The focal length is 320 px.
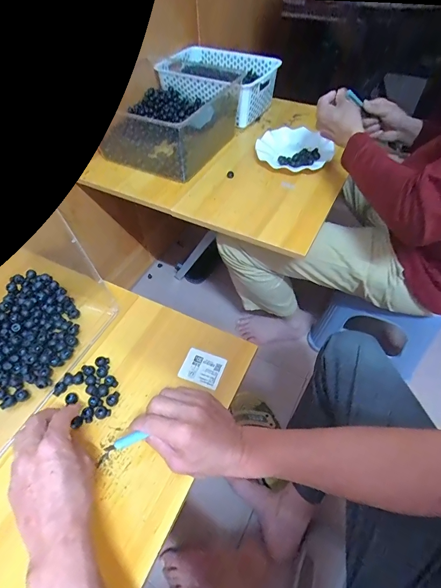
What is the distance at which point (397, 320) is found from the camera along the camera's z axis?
31.53 inches

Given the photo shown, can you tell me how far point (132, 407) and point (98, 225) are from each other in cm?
71.9

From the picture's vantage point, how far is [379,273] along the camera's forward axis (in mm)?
659

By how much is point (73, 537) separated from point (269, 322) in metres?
0.788

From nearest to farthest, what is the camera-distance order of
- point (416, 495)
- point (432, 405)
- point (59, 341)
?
point (416, 495)
point (59, 341)
point (432, 405)

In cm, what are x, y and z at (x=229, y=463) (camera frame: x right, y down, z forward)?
(1.1, 19.0, 36.2)

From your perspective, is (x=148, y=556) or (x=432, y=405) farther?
(x=432, y=405)

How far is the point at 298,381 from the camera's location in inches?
37.89

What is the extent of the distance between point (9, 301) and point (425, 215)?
0.636 meters

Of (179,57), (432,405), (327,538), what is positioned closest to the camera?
(327,538)

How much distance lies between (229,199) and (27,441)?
56.6cm

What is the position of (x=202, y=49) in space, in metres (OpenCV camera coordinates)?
(-0.053, -0.727, 0.959)

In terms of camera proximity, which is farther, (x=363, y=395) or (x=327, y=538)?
(x=327, y=538)

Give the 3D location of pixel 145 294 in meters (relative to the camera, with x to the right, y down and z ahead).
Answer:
(-0.294, 0.003, 1.267)

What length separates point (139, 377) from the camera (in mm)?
467

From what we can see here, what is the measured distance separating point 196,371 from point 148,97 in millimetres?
768

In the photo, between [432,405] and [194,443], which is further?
[432,405]

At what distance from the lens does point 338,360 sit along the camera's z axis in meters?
0.613

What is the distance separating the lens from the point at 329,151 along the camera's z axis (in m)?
0.743

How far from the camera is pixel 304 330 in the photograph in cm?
105.6

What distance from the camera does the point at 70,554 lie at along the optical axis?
0.905ft

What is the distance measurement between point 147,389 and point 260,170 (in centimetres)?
54.9

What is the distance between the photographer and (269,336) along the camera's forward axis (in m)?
1.044
